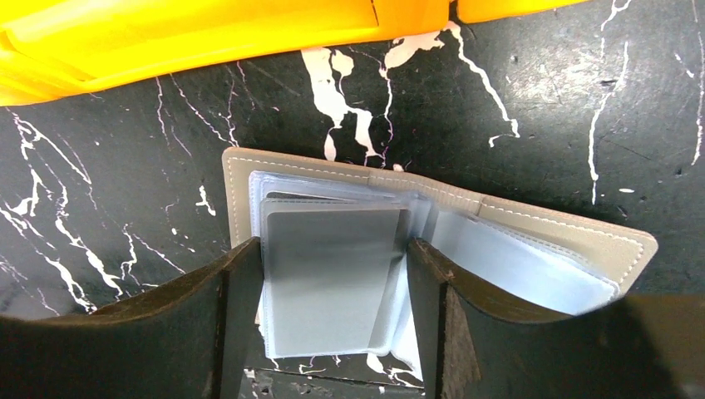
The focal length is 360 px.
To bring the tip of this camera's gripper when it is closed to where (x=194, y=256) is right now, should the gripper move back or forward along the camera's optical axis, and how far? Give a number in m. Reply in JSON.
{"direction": "forward", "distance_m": 0.041}

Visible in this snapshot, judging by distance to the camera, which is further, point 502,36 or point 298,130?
point 298,130

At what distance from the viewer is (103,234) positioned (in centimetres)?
19.7

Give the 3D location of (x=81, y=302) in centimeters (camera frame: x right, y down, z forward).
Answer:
(-18.4, 6.7, 24.0)

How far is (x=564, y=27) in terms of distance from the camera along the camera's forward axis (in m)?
0.103

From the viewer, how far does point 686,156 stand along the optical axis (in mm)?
115

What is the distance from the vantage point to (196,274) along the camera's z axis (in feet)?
0.330

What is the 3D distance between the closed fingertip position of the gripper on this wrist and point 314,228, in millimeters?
19

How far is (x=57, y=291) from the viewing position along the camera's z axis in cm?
23.9

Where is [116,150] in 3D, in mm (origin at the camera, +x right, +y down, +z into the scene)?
(-107, -24, 162)

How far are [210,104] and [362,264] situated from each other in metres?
0.087

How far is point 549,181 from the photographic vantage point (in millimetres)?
128

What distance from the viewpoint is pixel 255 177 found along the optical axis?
0.144 metres

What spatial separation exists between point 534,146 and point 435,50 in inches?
1.86

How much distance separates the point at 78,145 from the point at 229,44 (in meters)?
0.123

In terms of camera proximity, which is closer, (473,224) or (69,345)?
(69,345)

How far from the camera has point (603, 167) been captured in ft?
0.399

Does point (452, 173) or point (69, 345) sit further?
point (452, 173)

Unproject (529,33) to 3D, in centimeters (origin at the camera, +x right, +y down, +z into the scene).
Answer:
(5.2, -5.0, 10.5)

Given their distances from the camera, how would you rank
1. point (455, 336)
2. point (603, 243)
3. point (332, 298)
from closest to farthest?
point (455, 336) < point (603, 243) < point (332, 298)

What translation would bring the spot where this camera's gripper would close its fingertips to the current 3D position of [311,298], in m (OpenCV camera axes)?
(-0.010, 0.023, 0.003)

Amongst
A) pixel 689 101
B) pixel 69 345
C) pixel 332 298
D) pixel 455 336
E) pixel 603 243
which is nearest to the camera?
pixel 69 345

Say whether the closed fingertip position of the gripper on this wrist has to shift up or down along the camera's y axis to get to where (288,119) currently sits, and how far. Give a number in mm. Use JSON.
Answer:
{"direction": "up", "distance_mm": 49}

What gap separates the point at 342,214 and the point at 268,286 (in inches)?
1.79

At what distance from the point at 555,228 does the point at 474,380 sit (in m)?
0.084

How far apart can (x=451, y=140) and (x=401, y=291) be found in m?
0.068

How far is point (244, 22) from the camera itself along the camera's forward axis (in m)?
0.082
